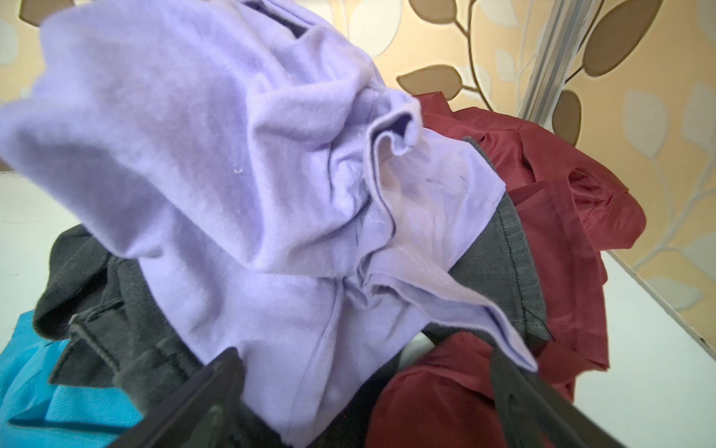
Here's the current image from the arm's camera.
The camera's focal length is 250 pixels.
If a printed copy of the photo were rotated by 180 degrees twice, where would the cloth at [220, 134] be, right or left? left
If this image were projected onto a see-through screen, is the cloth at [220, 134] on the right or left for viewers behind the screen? right
